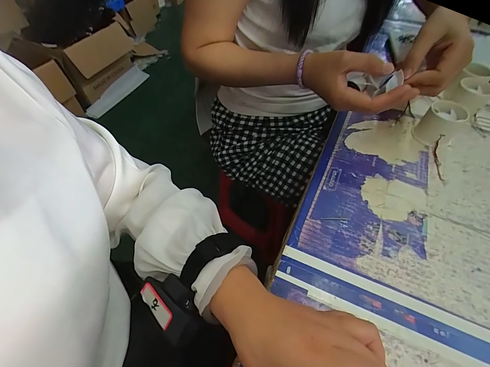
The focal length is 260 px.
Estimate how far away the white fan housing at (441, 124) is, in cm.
39.7
